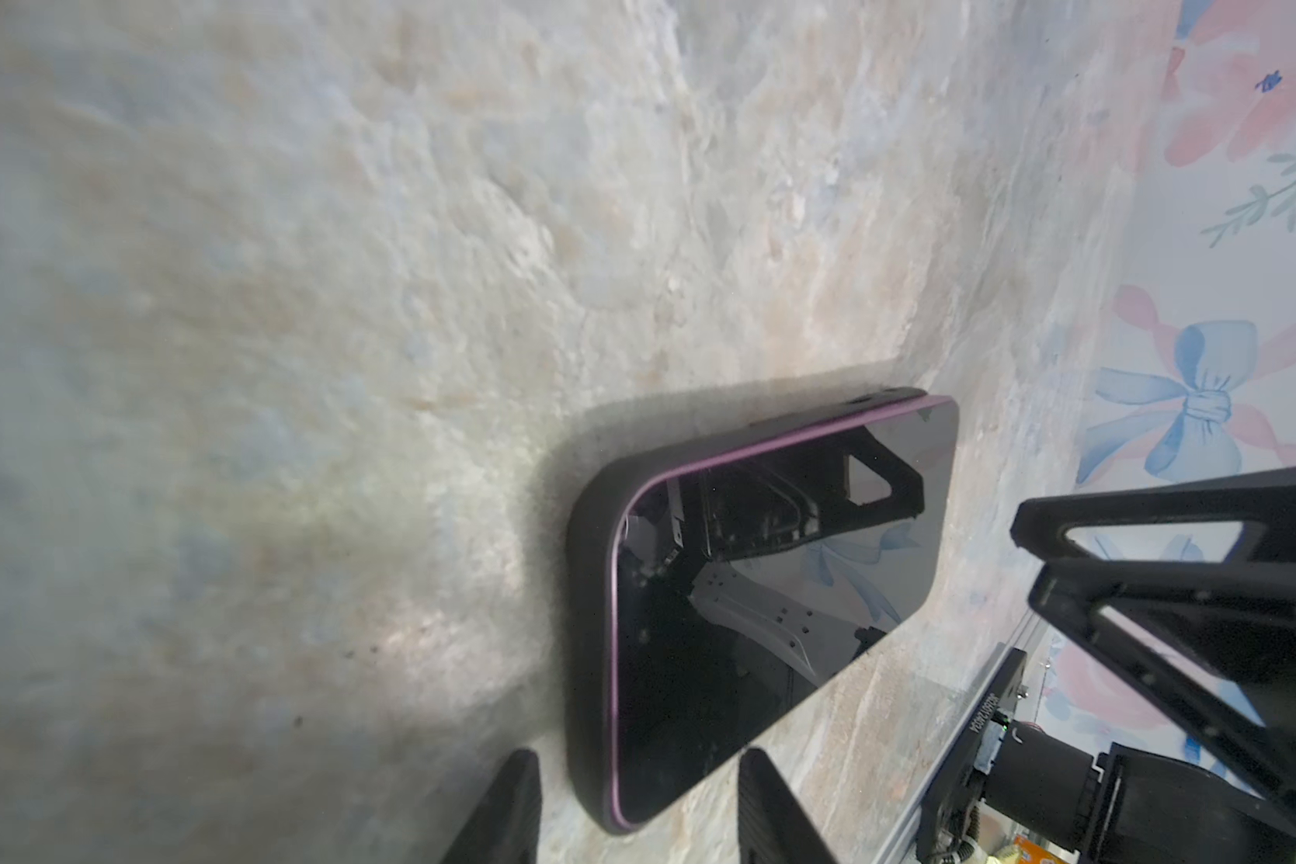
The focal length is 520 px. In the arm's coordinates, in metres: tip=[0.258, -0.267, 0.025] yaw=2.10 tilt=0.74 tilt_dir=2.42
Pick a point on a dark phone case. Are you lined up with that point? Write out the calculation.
Dark phone case: at (591, 565)
Where the gripper would land if it went straight down: (621, 768)
Error right in the picture ≈ -0.003 m
Error up in the picture ≈ 0.038 m
Picture right, in the arm's axes = (cos(yaw), sin(yaw)) = (cos(2.10), sin(2.10)) = (-0.505, 0.863)
Picture up, in the arm's axes = (-sin(yaw), cos(yaw)) = (-0.863, -0.505)
Move = error right × picture right + error up × picture up = -0.003 × (-0.505, 0.863) + 0.038 × (-0.863, -0.505) = (-0.031, -0.022) m
Goal = tip + move = (0.258, -0.267) + (-0.031, -0.022) = (0.227, -0.289) m
Length of the move = √((-0.031)² + (-0.022)²) = 0.038 m
Lined up (within 0.02 m)? 0.038 ≥ 0.02, so no
